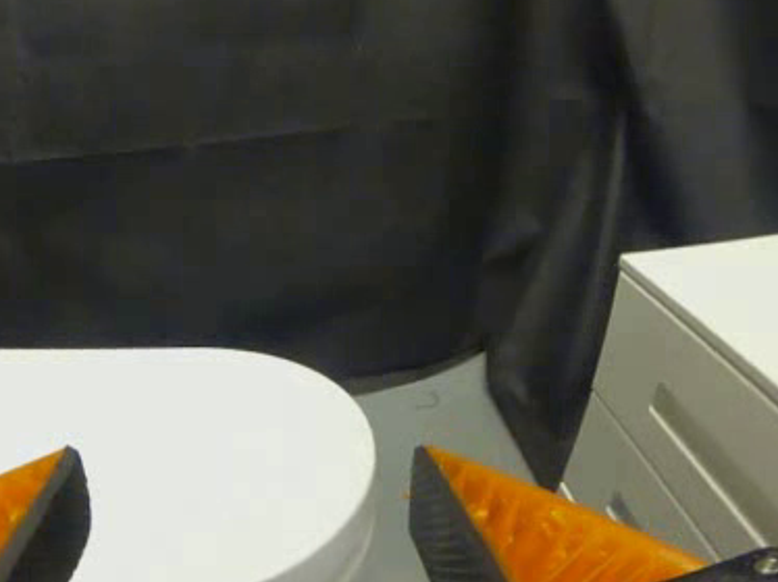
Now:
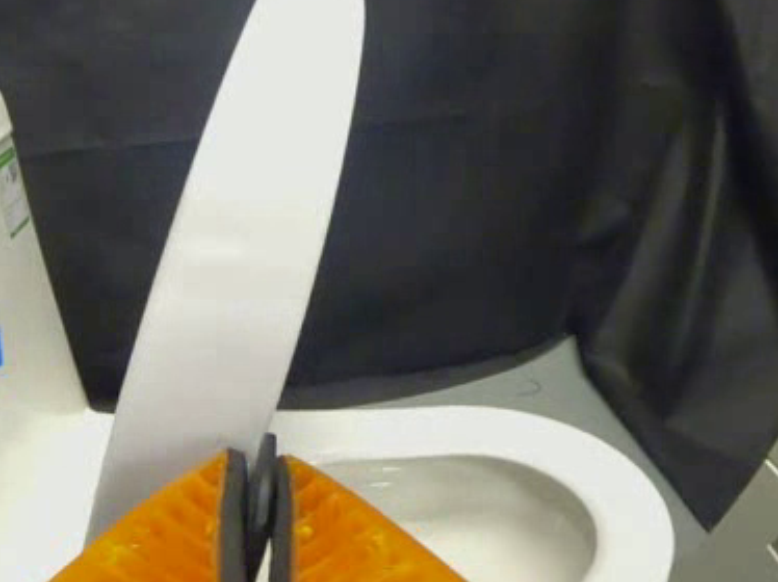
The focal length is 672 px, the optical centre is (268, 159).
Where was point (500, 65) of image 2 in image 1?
[381, 81]
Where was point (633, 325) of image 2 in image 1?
[533, 342]
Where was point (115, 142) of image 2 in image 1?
[17, 157]
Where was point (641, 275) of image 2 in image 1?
[547, 291]
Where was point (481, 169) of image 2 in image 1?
[366, 183]
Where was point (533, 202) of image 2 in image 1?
[426, 216]
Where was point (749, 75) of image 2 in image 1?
[641, 82]
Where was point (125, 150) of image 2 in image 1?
[26, 164]
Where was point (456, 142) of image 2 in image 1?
[338, 156]
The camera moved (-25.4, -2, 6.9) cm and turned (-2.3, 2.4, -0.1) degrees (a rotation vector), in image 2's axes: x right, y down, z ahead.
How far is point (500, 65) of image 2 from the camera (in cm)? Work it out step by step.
In image 1: (381, 81)
Lens distortion: too large to triangulate
Depth ≈ 112.4 cm
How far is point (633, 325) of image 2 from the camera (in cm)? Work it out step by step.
In image 1: (533, 342)
Lens distortion: too large to triangulate
Depth ≈ 120.4 cm
